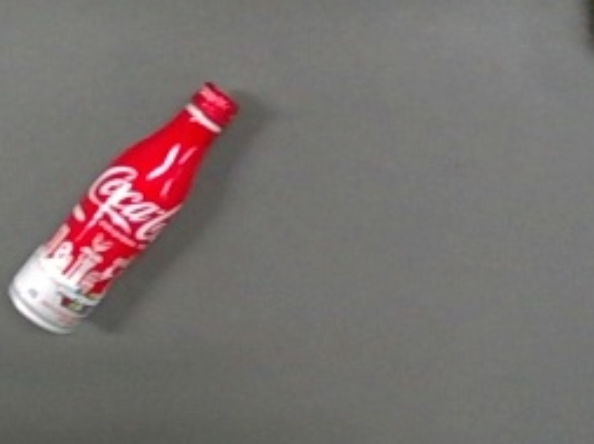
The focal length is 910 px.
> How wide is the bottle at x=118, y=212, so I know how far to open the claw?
Approximately 5.2 cm
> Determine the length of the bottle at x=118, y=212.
Approximately 20.0 cm
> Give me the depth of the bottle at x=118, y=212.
Approximately 56.8 cm
